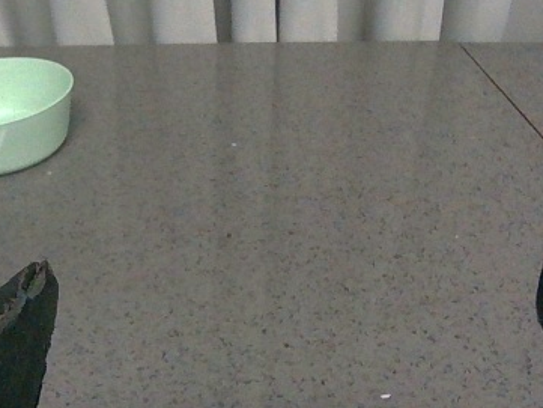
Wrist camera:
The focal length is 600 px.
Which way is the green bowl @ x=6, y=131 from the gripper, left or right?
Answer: Left.
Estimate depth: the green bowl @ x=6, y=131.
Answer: ~0.381 metres.
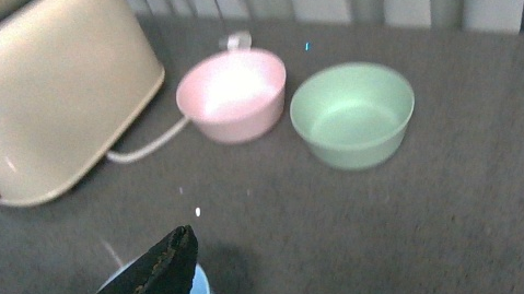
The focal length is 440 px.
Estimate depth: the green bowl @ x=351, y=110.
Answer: ~0.464 metres.
